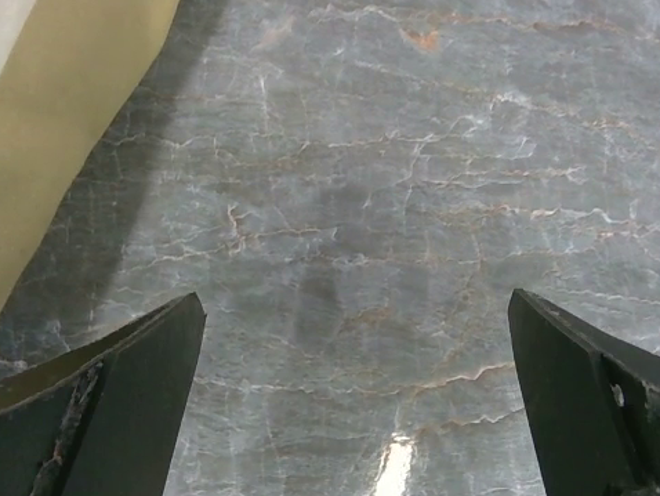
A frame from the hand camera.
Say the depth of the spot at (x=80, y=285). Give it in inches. Looks like 9.2 in.
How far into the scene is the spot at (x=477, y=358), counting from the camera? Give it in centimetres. The camera is 25.8 cm from the spot at (x=477, y=358).
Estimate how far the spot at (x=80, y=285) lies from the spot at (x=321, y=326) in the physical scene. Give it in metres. roughly 0.104 m
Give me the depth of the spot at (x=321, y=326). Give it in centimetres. It's 24.8 cm away.
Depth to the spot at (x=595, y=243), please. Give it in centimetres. That's 27.9 cm.
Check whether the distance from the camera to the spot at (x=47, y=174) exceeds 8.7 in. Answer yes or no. No
